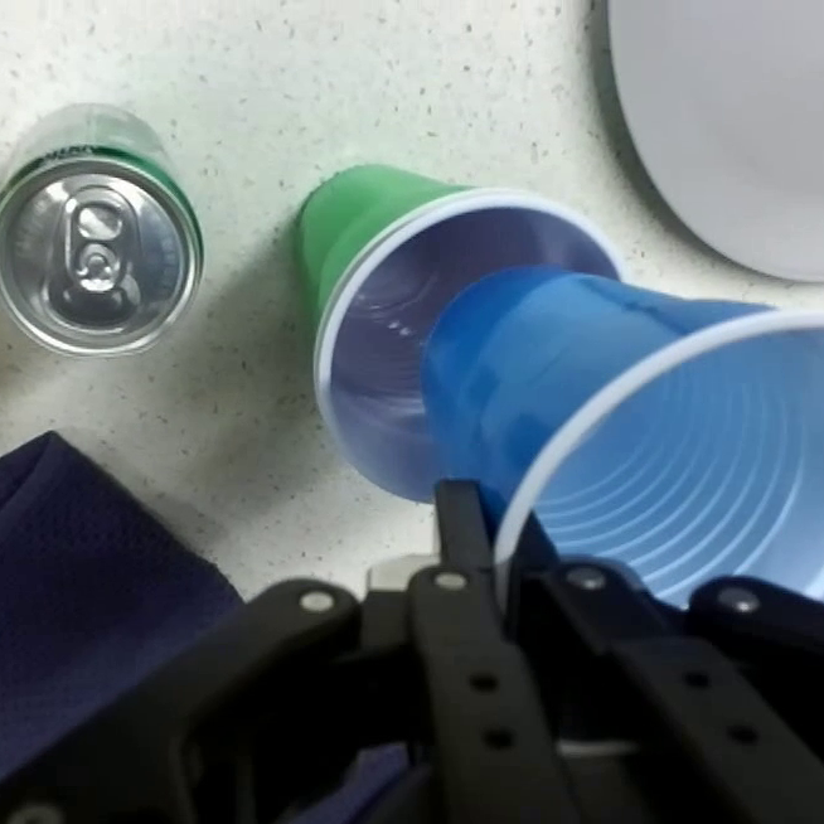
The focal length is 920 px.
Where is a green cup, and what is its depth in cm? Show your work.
Location: (418, 224)
Edges: (319, 407), (506, 189)
Apparent size = √((506 − 319)² + (407 − 189)²) = 287 px
Actual size ≈ 7.3 cm
Depth = focal length × actual size / apparent size = 920 × 7.3 / 287 = 23.4 cm
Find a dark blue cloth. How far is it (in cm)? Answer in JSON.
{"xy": [32, 596], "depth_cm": 38.3}
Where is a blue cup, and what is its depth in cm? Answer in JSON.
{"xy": [721, 439], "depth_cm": 20.6}
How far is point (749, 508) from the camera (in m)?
0.198
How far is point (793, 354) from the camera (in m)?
0.182
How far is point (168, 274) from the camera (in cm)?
24.3
